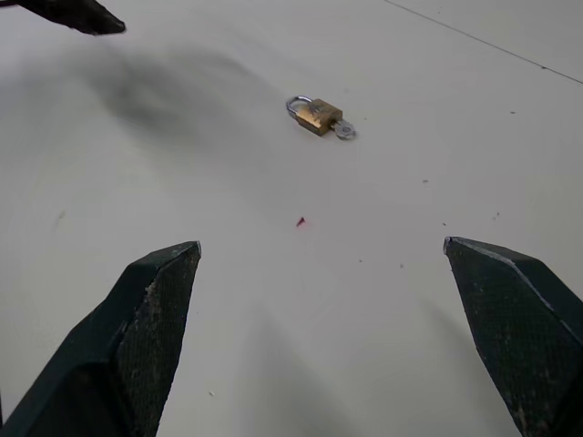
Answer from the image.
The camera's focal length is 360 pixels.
Prompt: Compared with point 496,321, is the shackle near 291,103 closer to the camera? Write 1 for yes and 0 for no.
Response: 0

Prompt: depth check: point 291,223 vs point 338,115, which is farther
Response: It would be point 338,115.

Prompt: distance camera point 286,402
[mm] No need to be exact.
Response: Close to 129 mm.

Prompt: Tell me the distance from the camera to point 468,43. [mm] No need to be exact.
Response: Close to 272 mm.

Prompt: How far is it from point 291,223 over to the shackle near 291,103, in mm? No need to be exact.
Response: Roughly 103 mm in a straight line.

